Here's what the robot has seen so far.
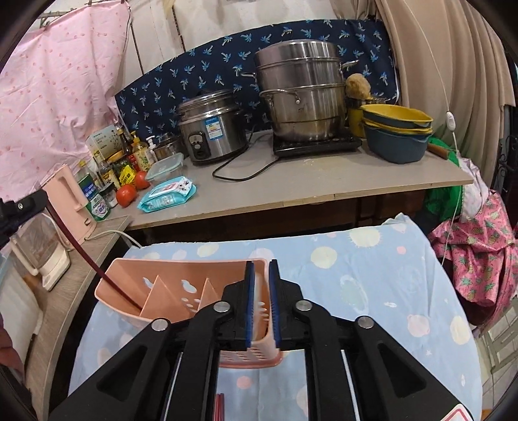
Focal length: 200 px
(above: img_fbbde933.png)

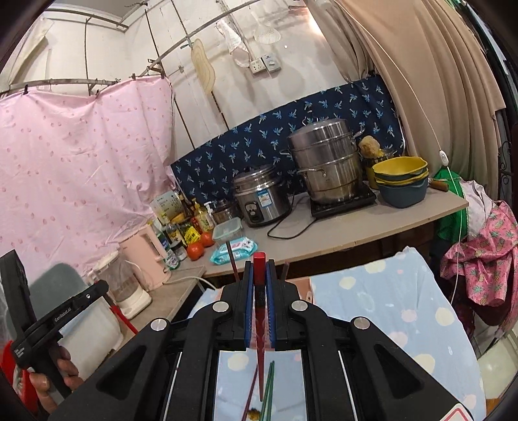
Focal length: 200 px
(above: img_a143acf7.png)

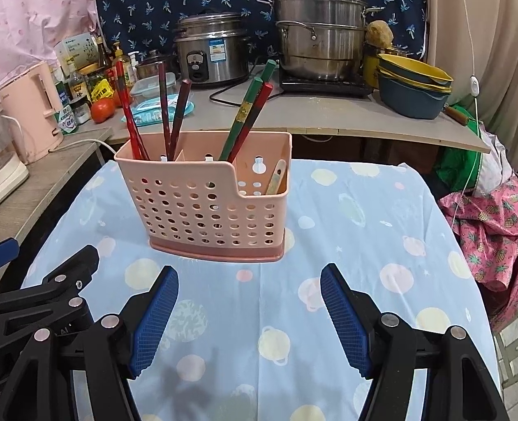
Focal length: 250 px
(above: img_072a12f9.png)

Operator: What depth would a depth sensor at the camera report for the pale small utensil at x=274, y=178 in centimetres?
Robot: 29.1
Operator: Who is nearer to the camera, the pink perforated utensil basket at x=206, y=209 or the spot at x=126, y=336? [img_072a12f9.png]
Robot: spot at x=126, y=336
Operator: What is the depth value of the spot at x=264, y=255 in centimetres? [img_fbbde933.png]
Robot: 34.9
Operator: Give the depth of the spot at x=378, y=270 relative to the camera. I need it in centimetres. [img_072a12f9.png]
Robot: 29.5
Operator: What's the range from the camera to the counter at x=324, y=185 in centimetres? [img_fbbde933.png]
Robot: 45.2
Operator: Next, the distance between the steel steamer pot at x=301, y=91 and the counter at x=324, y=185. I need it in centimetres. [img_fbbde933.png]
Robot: 27.2
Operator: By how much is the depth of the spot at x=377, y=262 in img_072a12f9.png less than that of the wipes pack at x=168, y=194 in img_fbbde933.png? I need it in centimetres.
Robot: 21.6
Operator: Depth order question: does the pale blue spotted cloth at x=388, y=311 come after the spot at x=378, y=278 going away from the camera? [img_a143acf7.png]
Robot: No
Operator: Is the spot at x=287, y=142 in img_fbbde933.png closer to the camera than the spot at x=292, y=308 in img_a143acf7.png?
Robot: No
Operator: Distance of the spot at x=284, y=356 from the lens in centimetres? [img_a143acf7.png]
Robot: 33.5
